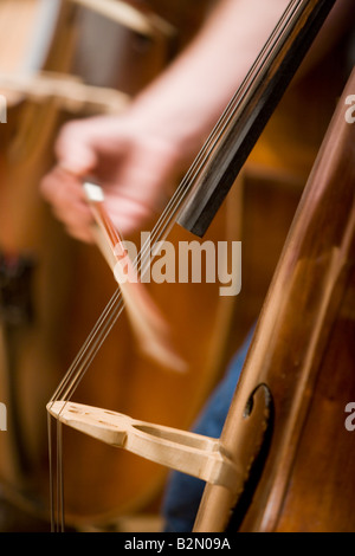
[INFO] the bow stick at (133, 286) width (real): 0.03 metres
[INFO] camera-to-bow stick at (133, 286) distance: 1.26 metres
